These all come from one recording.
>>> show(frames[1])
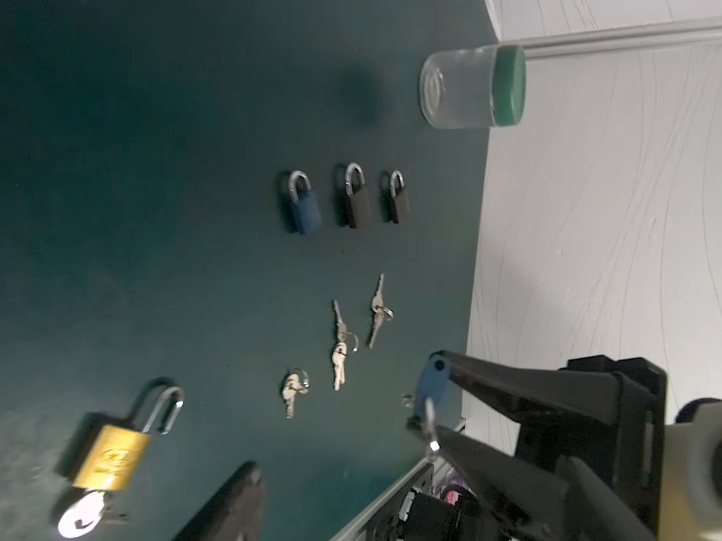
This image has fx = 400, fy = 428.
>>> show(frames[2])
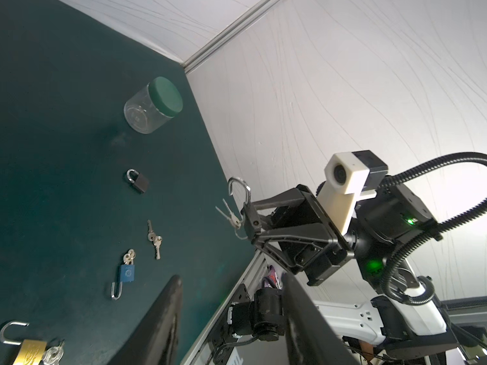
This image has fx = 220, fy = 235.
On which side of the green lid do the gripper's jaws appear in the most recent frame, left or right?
right
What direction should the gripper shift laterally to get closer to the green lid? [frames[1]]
right
